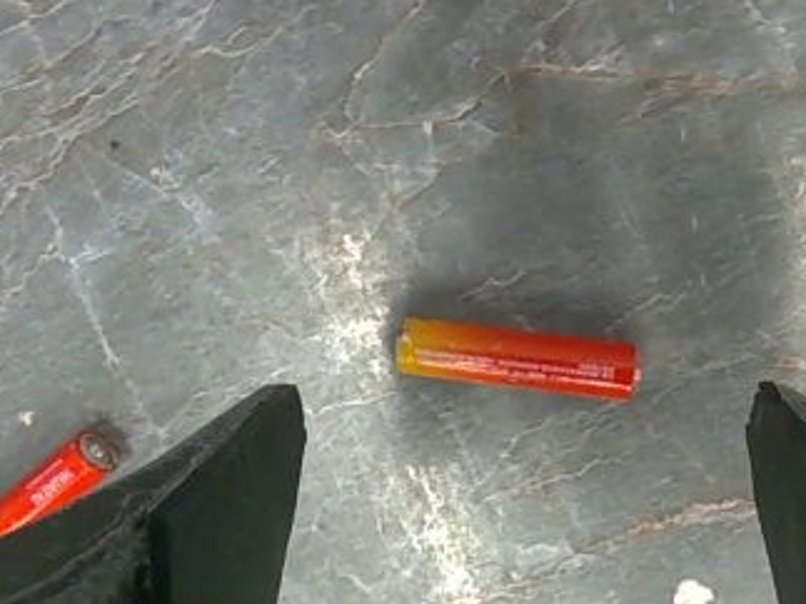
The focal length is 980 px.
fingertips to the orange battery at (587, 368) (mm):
25
